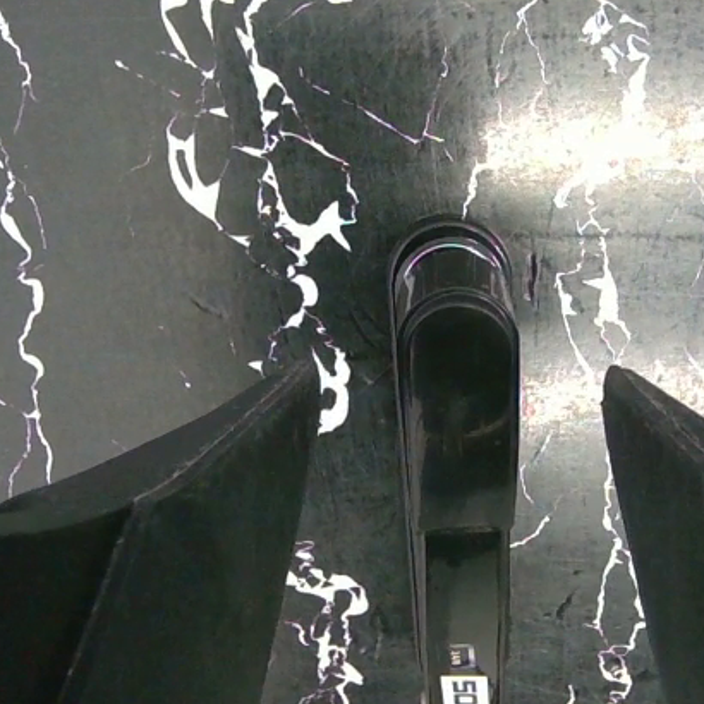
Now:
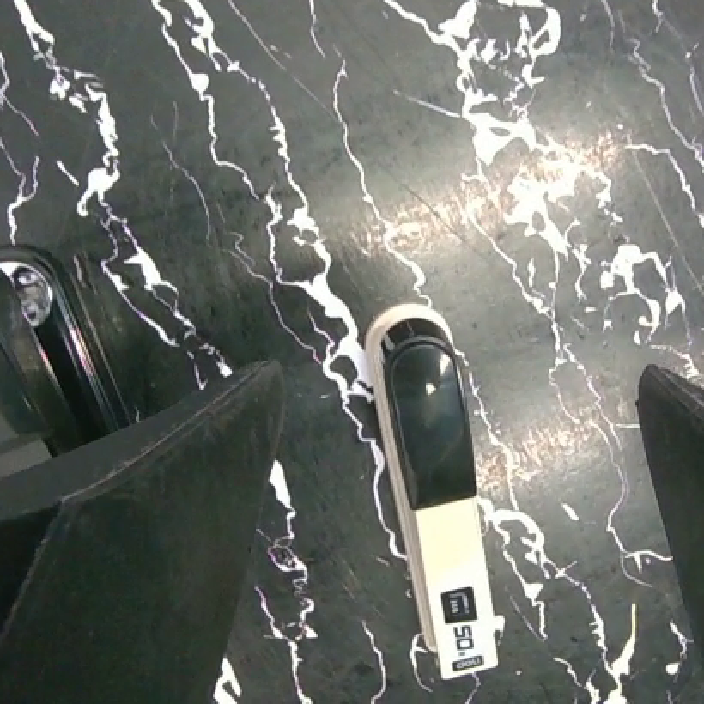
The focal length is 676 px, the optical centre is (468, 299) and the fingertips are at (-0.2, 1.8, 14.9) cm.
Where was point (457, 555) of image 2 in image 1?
out of view
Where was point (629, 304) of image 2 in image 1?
out of view
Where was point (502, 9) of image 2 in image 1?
out of view
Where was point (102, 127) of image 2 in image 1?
[627, 99]
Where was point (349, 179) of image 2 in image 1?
out of view
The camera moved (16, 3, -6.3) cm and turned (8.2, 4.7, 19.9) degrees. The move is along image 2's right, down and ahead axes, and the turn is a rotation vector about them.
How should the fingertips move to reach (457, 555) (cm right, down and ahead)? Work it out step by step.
In image 1: out of view, so can't triangulate
Estimated depth ≈ 25.4 cm
Right of the camera = (x - centre x) × depth / focal length = (457 - 468) × 25.4 / 676 = -0.4 cm
Down from the camera = (y - centre y) × depth / focal length = (555 - 299) × 25.4 / 676 = 9.6 cm
From the fingertips = (right, down, depth) - fingertips = (-0.4, 9.6, 25.4) - (-0.2, 1.8, 14.9) = (-0.2, 7.8, 10.5) cm
Is that point where the fingertips would close? no
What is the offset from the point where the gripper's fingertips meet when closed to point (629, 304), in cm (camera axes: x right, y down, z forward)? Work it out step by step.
In image 1: out of view, so can't triangulate
Estimated depth ≈ 31.0 cm
Right of the camera = (x - centre x) × depth / focal length = (629 - 468) × 31.0 / 676 = 7.4 cm
Down from the camera = (y - centre y) × depth / focal length = (304 - 299) × 31.0 / 676 = 0.2 cm
From the fingertips = (right, down, depth) - fingertips = (7.4, 0.2, 31.0) - (-0.2, 1.8, 14.9) = (7.6, -1.6, 16.1) cm
Is that point where the fingertips would close? no
